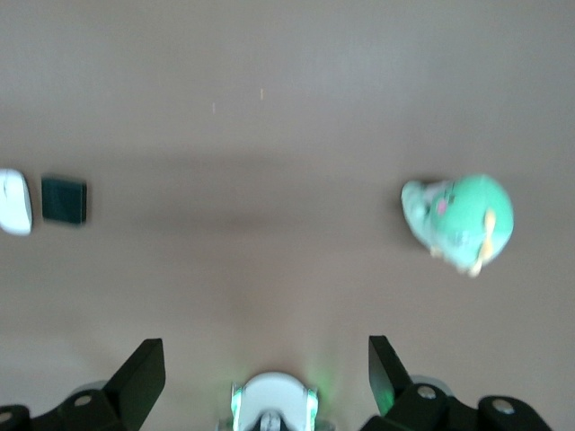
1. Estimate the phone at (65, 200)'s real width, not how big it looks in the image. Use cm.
7.9 cm
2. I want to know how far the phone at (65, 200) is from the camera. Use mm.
616 mm
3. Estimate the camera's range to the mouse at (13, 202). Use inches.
24.6 in
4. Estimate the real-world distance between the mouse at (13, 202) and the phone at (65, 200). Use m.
0.100 m
